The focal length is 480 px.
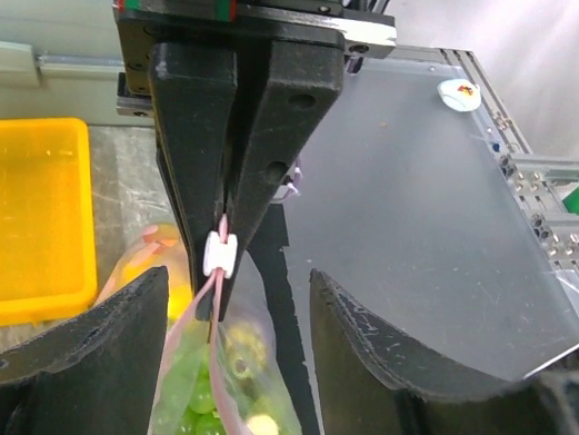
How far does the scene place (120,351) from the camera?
92mm

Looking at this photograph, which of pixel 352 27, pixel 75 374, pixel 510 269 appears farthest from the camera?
pixel 510 269

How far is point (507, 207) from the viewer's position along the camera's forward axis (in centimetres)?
74.5

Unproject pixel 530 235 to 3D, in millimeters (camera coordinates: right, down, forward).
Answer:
(350, 26, 720)

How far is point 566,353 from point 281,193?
0.402m

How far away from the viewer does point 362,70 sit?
862 mm

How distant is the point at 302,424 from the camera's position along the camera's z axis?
1.569 ft

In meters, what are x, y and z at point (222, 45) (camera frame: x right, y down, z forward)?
(-0.018, -0.046, 0.128)

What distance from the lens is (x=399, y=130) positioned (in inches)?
31.07

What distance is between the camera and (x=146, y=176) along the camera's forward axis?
616mm

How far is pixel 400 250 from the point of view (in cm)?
64.2

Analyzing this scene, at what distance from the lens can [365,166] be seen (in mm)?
720

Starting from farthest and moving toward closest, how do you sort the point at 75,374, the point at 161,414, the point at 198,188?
the point at 161,414 → the point at 198,188 → the point at 75,374

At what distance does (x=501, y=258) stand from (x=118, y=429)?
0.673 metres

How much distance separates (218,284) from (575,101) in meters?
1.601

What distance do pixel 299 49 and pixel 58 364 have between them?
3.77 inches

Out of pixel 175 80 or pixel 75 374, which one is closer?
pixel 75 374

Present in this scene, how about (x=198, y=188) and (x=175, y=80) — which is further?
(x=198, y=188)

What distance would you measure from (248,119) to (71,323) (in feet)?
0.254

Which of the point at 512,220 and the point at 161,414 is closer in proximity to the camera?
the point at 161,414

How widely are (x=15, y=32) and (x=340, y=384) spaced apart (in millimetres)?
586

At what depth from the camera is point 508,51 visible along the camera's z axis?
1207 millimetres

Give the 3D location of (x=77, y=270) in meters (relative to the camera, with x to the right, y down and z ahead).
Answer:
(-0.236, 0.059, 0.517)
